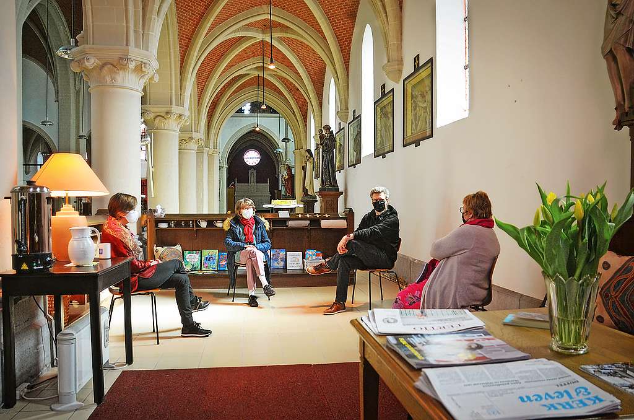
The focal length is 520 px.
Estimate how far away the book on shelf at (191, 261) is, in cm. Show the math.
Endpoints: (192, 250), (192, 271)
True size ≈ 30.7 cm
Size in the image = 271 - 250 = 21 px
Depth = focal length * true size / size in the image = 520 * 30.7 / 21 = 760.2 cm
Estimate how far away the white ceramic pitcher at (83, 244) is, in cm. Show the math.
Endpoints: (83, 226), (83, 266)
True size ≈ 26.5 cm
Size in the image = 266 - 226 = 40 px
Depth = focal length * true size / size in the image = 520 * 26.5 / 40 = 344.5 cm
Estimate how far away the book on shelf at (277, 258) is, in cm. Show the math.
Endpoints: (278, 248), (278, 269)
True size ≈ 31.0 cm
Size in the image = 269 - 248 = 21 px
Depth = focal length * true size / size in the image = 520 * 31.0 / 21 = 767.6 cm
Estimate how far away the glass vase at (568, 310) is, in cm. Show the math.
Endpoints: (571, 278), (571, 354)
True size ≈ 24.1 cm
Size in the image = 354 - 278 = 76 px
Depth = focal length * true size / size in the image = 520 * 24.1 / 76 = 164.9 cm
